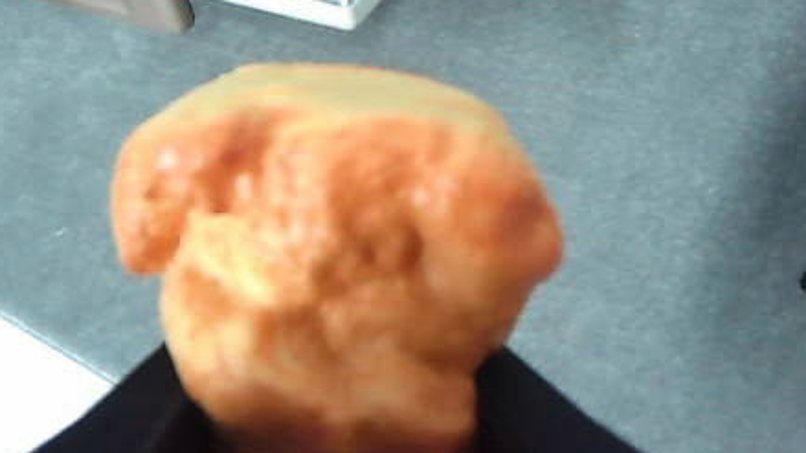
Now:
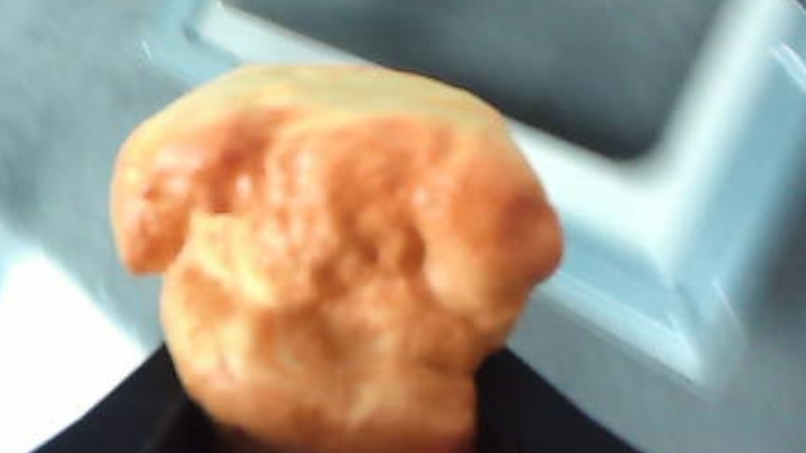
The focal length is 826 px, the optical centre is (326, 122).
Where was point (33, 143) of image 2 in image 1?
out of view
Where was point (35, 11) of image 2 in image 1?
out of view
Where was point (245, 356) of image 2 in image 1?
moved
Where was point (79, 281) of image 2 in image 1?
out of view
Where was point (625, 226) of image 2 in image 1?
hidden
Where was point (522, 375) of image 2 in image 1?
on the gripper
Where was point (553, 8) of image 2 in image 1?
out of view
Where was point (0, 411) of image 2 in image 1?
out of view
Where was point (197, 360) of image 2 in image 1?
on the gripper
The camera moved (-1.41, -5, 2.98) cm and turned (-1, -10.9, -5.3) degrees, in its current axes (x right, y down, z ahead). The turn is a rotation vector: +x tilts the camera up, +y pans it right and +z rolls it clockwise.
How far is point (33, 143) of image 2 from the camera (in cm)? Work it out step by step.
Match in image 1: out of view, so can't triangulate
Estimated depth ≈ 51.9 cm
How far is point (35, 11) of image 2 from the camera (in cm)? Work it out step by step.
Match in image 1: out of view, so can't triangulate
Estimated depth ≈ 56.5 cm
